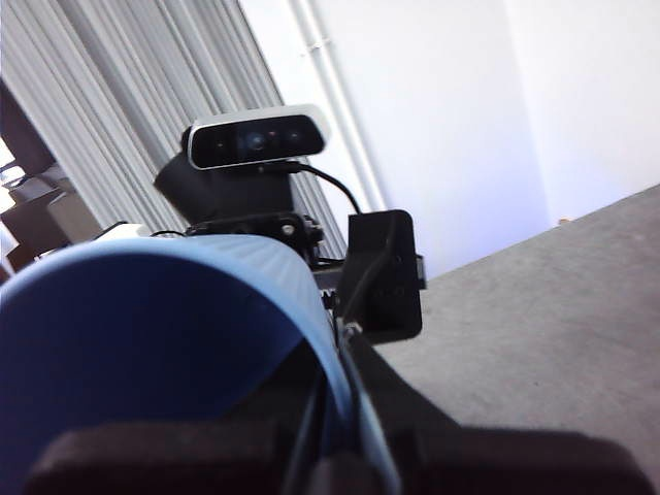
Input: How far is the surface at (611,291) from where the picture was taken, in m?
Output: 0.735
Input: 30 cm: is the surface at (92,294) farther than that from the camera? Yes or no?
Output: No
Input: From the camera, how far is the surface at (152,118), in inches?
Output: 54.5
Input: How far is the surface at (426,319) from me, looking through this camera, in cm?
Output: 84.6
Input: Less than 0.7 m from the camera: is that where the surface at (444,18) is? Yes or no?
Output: No
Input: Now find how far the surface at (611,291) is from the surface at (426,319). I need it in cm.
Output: 29.7
